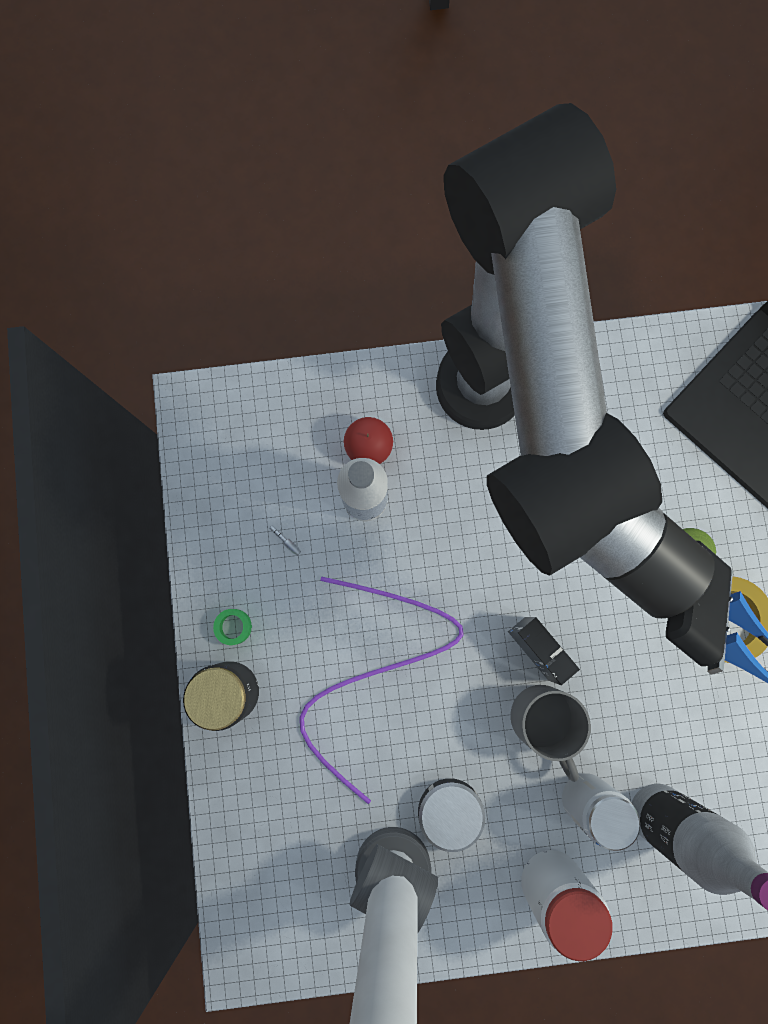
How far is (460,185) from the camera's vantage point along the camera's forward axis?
2.025 feet

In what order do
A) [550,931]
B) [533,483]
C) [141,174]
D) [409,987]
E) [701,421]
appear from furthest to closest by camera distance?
[141,174], [701,421], [550,931], [409,987], [533,483]

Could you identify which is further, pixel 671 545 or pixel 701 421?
pixel 701 421

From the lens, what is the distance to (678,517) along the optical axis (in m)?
1.051

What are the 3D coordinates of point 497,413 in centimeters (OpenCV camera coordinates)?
(15.6, -13.5, 103.6)

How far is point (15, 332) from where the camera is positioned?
0.899m

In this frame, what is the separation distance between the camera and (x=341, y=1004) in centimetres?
171.2

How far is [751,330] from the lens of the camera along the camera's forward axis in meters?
1.077

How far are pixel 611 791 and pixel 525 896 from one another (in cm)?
19.1

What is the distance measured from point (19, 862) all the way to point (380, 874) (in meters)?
1.290

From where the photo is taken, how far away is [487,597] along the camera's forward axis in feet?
3.398

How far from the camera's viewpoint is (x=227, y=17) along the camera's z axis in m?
2.065

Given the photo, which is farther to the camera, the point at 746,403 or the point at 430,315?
the point at 430,315

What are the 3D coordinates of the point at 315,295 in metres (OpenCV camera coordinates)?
(-0.177, -0.559, 1.952)

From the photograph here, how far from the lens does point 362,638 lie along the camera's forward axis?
1.028 m

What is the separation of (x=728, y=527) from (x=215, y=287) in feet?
4.663

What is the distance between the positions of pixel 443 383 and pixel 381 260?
1042 mm
